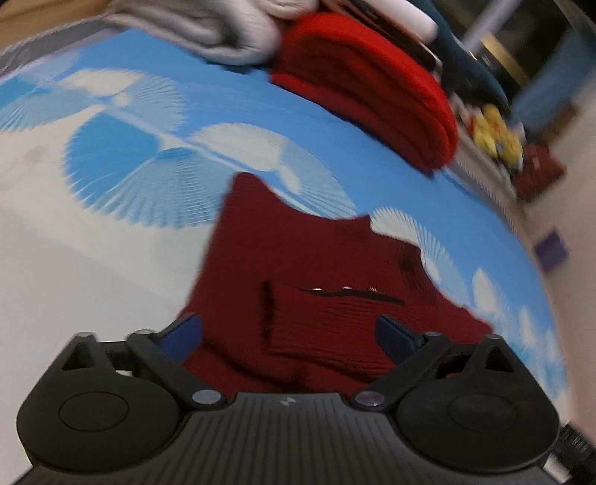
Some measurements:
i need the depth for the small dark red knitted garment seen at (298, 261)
Depth: 10.7 in.

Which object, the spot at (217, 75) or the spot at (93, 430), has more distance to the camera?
the spot at (217, 75)

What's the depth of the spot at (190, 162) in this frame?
Roughly 12.4 in from the viewpoint.

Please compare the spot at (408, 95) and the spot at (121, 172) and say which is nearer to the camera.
The nearer one is the spot at (121, 172).

